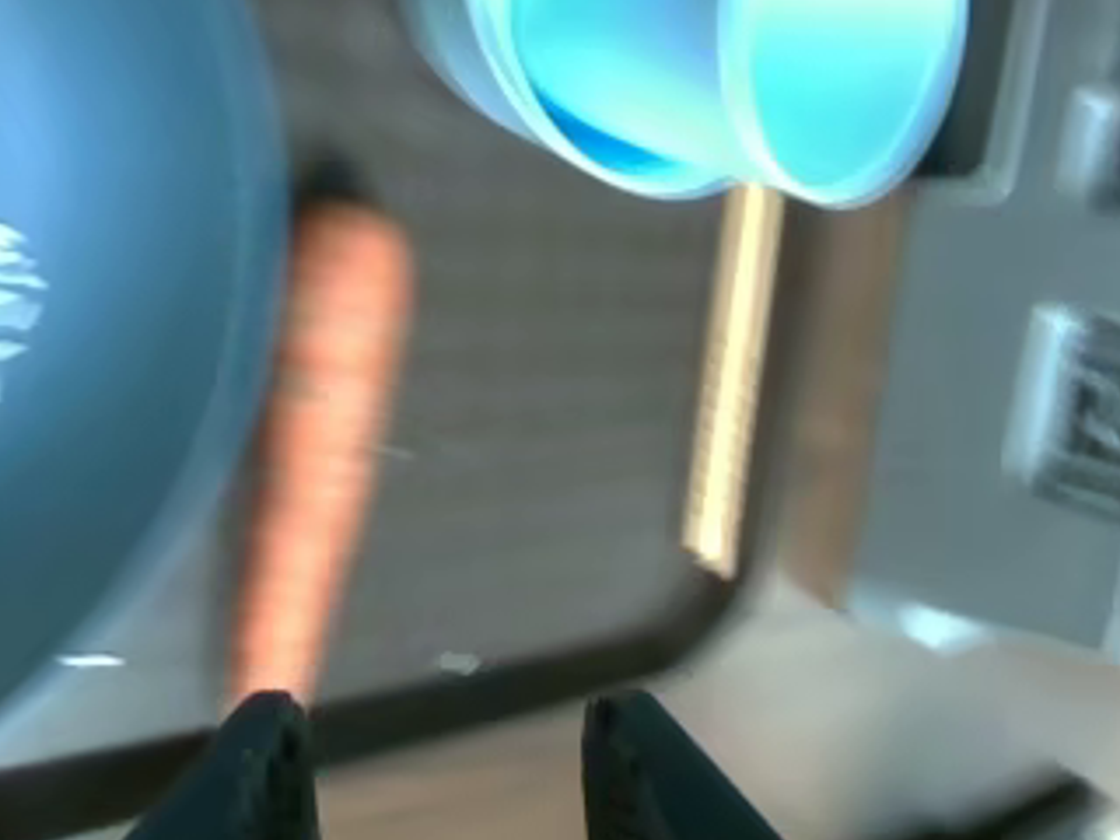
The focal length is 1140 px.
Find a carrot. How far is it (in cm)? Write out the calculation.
Pixel: (351, 285)
Endpoints: (265, 446), (372, 463)
Size in pixels = sqrt((372 - 265)^2 + (463 - 446)^2) = 108 px
Actual size ≈ 2.5 cm
Distance = focal length * actual size / size in pixels = 1140 * 2.5 / 108 = 26.4 cm
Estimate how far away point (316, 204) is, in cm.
26.9
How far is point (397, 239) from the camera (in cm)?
28.5
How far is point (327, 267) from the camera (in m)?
0.25
